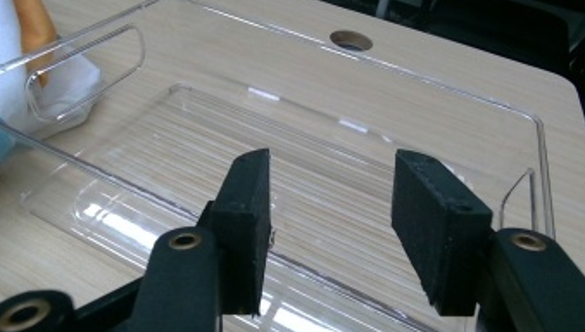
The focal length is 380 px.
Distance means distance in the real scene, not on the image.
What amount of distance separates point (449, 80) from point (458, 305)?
0.354 meters

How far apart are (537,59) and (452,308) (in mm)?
1100

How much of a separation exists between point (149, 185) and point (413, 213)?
193mm

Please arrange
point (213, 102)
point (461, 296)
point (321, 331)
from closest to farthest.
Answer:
point (461, 296) → point (321, 331) → point (213, 102)

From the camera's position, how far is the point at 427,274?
0.266 feet

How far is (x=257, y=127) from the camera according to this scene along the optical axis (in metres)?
0.294

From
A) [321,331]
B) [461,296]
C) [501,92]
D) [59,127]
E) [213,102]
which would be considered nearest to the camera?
[461,296]

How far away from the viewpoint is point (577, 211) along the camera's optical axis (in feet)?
0.886

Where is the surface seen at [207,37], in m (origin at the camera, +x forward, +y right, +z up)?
(0.292, -0.066, 0.101)

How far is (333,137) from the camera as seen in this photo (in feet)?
0.971

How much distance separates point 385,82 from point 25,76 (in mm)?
205

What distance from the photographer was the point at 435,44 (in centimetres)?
44.3

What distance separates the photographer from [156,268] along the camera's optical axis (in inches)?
2.42

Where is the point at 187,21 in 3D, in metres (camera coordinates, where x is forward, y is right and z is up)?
(0.285, -0.080, 0.110)

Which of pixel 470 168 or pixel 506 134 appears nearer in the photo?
pixel 506 134

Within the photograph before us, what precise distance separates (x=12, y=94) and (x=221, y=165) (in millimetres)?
122

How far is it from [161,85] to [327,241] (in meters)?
0.196

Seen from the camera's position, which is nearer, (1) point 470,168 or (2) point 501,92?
(1) point 470,168

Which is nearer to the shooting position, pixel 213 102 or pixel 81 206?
pixel 81 206

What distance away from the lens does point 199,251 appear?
0.065m

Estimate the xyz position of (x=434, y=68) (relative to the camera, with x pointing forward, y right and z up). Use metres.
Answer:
(0.400, 0.154, 0.106)

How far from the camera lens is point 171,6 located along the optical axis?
0.268 m

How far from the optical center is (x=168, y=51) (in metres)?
0.345
